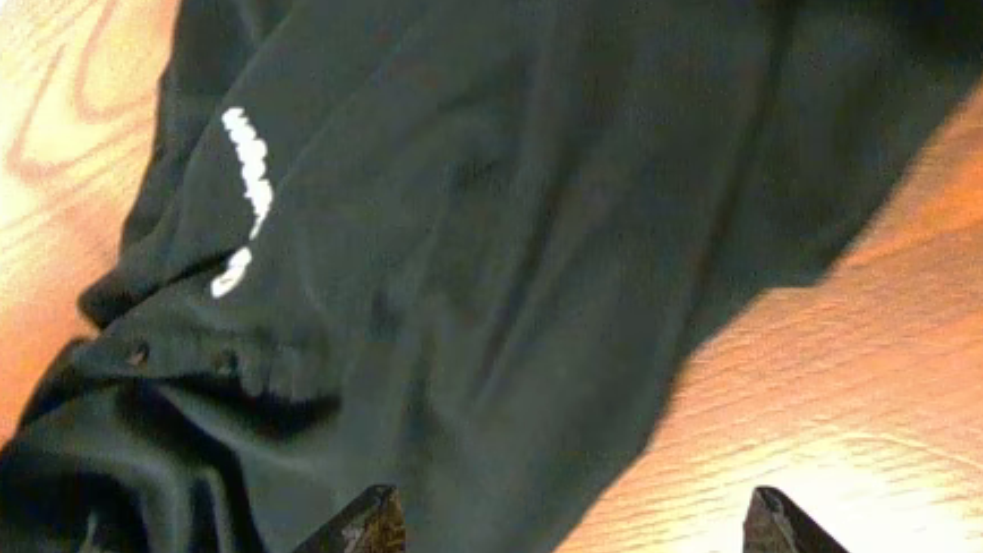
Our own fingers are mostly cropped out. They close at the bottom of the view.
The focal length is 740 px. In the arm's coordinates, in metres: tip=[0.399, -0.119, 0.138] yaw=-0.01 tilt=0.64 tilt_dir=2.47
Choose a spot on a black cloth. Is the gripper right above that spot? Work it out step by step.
Black cloth: at (560, 96)
Where the gripper would land: (824, 368)
Error right in the image ≈ -0.092 m
Error up in the image ≈ 0.089 m
Image right, in the arm's axes = (cos(yaw), sin(yaw)) = (cos(-0.01), sin(-0.01)) = (1.000, -0.010)
Image up, in the arm's axes = (-sin(yaw), cos(yaw)) = (0.010, 1.000)
Move = error right × image right + error up × image up = -0.092 × (1.000, -0.010) + 0.089 × (0.010, 1.000) = (-0.091, 0.090) m
New position = tip + move = (0.399, -0.119) + (-0.091, 0.090) = (0.308, -0.029) m
Distance to move = √((-0.091)² + 0.090²) = 0.128 m
Lined up (within 0.02 m)? 0.128 ≥ 0.02, so no
